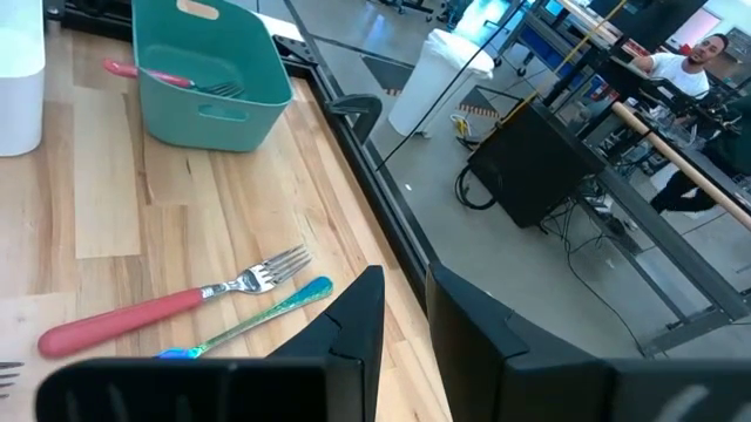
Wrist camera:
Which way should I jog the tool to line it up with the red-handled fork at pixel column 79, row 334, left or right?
left
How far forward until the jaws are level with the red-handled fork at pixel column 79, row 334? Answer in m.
0.103
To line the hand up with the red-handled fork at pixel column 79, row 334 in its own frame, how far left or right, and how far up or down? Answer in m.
left 0.200, down 0.103
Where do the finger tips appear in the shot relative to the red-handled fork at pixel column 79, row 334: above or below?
above
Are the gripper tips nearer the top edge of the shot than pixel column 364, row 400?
yes
